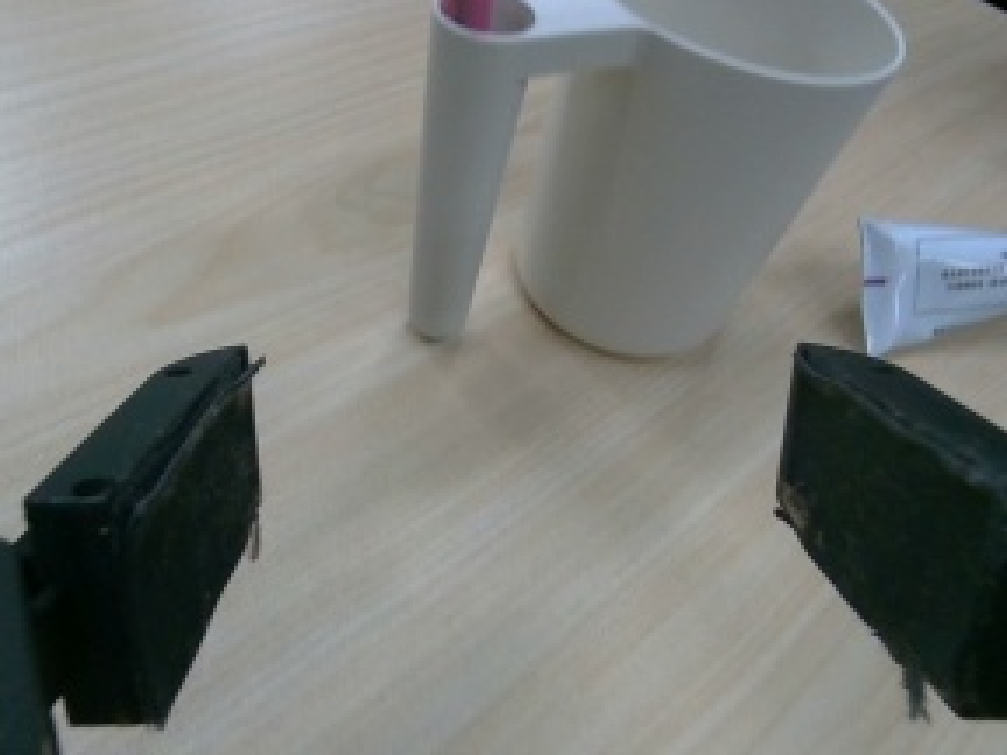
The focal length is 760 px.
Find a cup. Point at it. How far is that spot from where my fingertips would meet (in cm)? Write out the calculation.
Where the fingertips would meet: pixel (530, 379), depth ~ 11.2 cm
Cup: pixel (715, 124), depth ~ 16.3 cm
Ahead = object depth - fingertip depth = 16.3 - 11.2 = 5.1 cm
Right of the fingertips ~ 4.5 cm
Down from the fingertips ~ -5.2 cm
Distance = sqrt(ahead**2 + right**2 + down**2) = sqrt(5.1**2 + 4.5**2 + (-5.2)**2) = 8.6 cm
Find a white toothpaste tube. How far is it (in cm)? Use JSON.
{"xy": [949, 274], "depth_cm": 24.0}
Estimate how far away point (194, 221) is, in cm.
23.8
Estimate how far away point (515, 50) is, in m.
0.147
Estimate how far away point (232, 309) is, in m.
0.218
